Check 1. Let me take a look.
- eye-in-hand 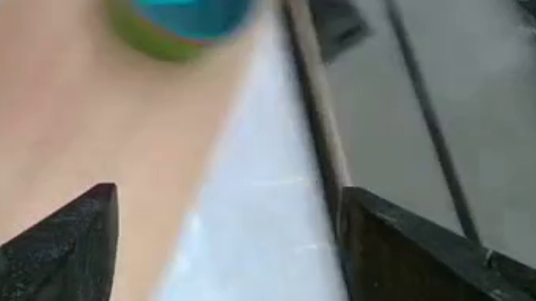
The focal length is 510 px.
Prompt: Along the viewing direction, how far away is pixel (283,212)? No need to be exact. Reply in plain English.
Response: The picture puts pixel (283,212) at a depth of 59 cm.

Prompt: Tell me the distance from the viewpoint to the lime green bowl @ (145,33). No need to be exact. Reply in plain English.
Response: In camera coordinates, the lime green bowl @ (145,33) has a depth of 37 cm.

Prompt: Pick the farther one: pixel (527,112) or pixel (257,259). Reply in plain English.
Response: Between pixel (527,112) and pixel (257,259), the more distant from the lens is pixel (527,112).

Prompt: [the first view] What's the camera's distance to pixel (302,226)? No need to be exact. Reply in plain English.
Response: In camera coordinates, pixel (302,226) has a depth of 60 cm.

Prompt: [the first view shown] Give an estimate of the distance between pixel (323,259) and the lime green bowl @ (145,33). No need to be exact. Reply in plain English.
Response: Pixel (323,259) and the lime green bowl @ (145,33) sit about 35 cm from each other.

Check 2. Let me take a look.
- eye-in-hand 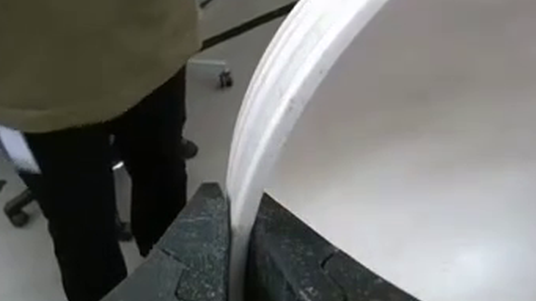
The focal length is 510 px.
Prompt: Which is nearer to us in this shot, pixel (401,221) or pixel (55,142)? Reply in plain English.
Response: Comparing how far pixel (401,221) and pixel (55,142) are from the camera, the nearer is pixel (401,221).

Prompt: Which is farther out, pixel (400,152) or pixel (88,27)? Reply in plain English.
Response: From the camera's viewpoint, the farther of pixel (400,152) and pixel (88,27) is pixel (88,27).

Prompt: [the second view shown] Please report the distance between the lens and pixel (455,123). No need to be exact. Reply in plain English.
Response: The distance between the lens and pixel (455,123) is 16 cm.

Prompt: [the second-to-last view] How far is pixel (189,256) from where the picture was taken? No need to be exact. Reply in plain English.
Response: Pixel (189,256) lies at roughly 51 cm from the camera.

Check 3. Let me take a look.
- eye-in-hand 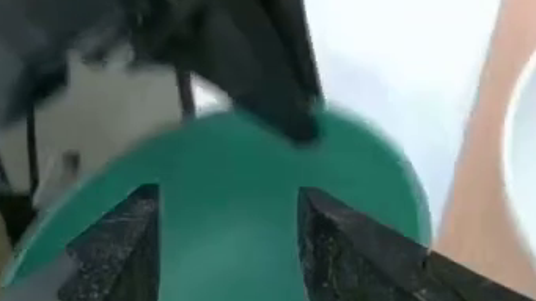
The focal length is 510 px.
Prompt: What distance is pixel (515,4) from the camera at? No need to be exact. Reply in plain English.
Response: From the viewpoint of this photo, pixel (515,4) is 30 cm away.

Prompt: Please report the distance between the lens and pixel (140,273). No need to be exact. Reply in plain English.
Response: Pixel (140,273) has a depth from the camera of 8 cm.

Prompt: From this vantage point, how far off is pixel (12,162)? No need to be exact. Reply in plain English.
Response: Pixel (12,162) lies at roughly 237 cm from the camera.

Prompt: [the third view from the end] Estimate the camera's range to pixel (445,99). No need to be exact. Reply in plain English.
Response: Pixel (445,99) is at a depth of 238 cm.

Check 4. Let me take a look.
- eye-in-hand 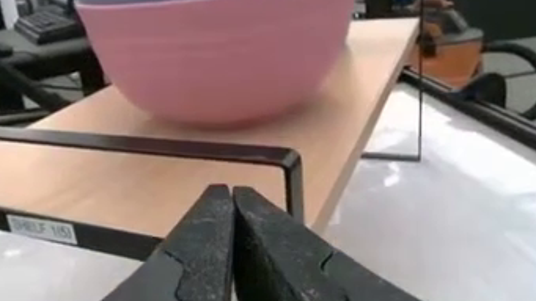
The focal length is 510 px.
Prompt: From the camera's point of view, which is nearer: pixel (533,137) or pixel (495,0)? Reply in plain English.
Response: Depth-wise, of pixel (533,137) and pixel (495,0), the nearer is pixel (533,137).

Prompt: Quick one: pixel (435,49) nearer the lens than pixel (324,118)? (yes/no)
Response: no

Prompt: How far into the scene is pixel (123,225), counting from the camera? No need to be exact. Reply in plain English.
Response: Measured from the camera, pixel (123,225) is 19 cm away.

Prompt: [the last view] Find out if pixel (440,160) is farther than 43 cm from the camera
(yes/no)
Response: yes

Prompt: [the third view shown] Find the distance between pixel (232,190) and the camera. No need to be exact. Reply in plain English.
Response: Looking through the camera, pixel (232,190) is about 23 cm away.

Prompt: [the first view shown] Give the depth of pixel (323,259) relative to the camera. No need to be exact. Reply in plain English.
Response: From the lens, pixel (323,259) is about 60 cm away.

